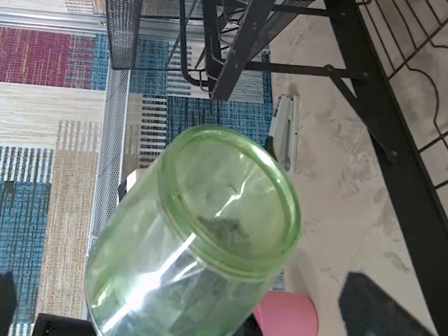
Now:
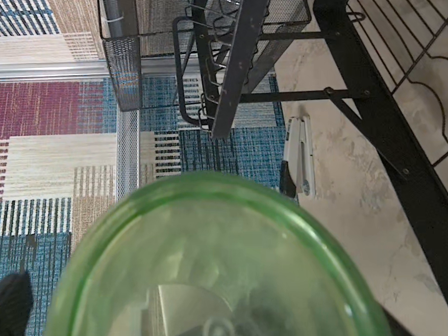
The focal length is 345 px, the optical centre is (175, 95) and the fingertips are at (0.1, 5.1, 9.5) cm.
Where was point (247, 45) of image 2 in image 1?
[266, 3]
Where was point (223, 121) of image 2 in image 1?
[225, 84]
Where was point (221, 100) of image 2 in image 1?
[228, 62]
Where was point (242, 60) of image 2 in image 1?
[257, 20]
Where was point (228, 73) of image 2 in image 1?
[241, 33]
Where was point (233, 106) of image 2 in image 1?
[239, 68]
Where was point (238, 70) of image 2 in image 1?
[250, 31]
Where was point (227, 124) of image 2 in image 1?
[228, 87]
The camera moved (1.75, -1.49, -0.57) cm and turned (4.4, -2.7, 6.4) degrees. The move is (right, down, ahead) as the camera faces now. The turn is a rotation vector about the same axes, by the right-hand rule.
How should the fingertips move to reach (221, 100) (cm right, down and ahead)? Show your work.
Match in image 1: (228, 62)
Lens distortion: small
With the camera's turn undone = (228, 62) rotated by (-4.4, 2.7, -6.4) degrees = (242, 82)
Parallax in x = 242 - 221 = 21 px
Pixels from centre = 242 - 175 = 67 px
Depth = (focal length * move right - pixels from centre * move ahead) / parallax = (345 * 1.75 - 67 * (-0.57)) / 21 = (603.75 - (-38.19)) / 21 = 641.94 / 21 = 30.6 cm
Right of the camera = (x - centre x) * depth / focal length = (221 - 175) * 30.6 / 345 = 4.1 cm
Down from the camera = (y - centre y) * depth / focal length = (100 - 95) * 30.6 / 345 = 0.4 cm
From the fingertips = (right, down, depth) - fingertips = (4.1, 0.4, 30.6) - (0.1, 5.1, 9.5) = (4.0, -4.7, 21.1) cm
Between the fingers? no
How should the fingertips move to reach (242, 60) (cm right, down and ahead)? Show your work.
Match in image 1: (257, 20)
Lens distortion: small
With the camera's turn undone = (257, 20) rotated by (-4.4, 2.7, -6.4) degrees = (266, 37)
Parallax in x = 266 - 242 = 24 px
Pixels from centre = 266 - 175 = 91 px
Depth = (focal length * move right - pixels from centre * move ahead) / parallax = (345 * 1.75 - 91 * (-0.57)) / 24 = (603.75 - (-51.87)) / 24 = 655.62 / 24 = 27.3 cm
Right of the camera: about 5.3 cm
Down from the camera: about -2.5 cm
From the fingertips = (right, down, depth) - fingertips = (5.3, -2.5, 27.3) - (0.1, 5.1, 9.5) = (5.2, -7.6, 17.8) cm
Between the fingers? no
